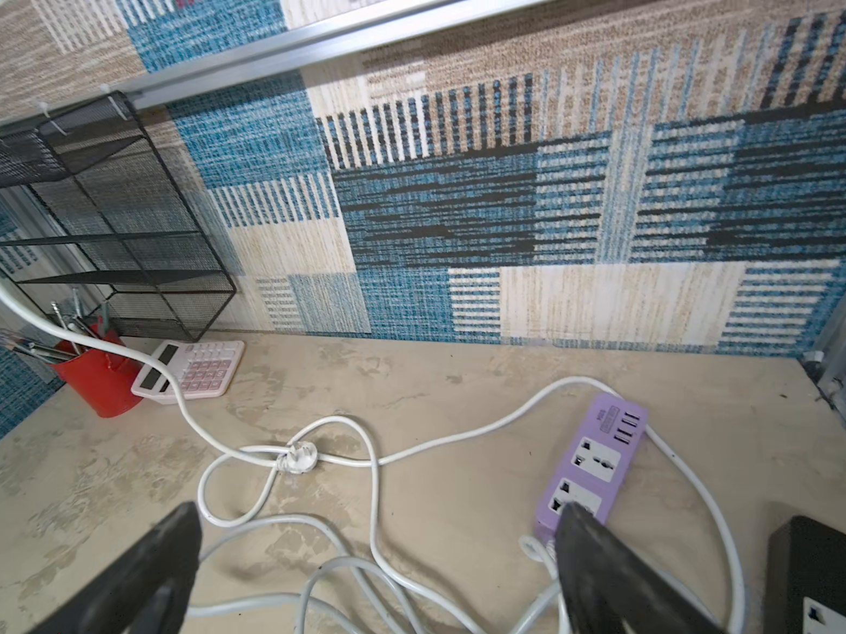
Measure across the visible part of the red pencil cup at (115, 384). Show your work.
True size ~ 11.0 cm
Edges: (83, 352), (135, 405)
Apparent size = sqrt((135 - 83)**2 + (405 - 352)**2) = 74 px
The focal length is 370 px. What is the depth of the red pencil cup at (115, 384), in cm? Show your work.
Depth = focal length * true size / apparent size = 370 * 11.0 / 74 = 55.0 cm
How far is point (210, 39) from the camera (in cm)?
42.7
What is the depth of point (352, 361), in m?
0.571
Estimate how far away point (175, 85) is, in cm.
44.2
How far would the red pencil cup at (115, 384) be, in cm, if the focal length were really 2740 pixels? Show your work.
Depth = focal length * true size / apparent size = 2740 * 11.0 / 74 = 407.3 cm
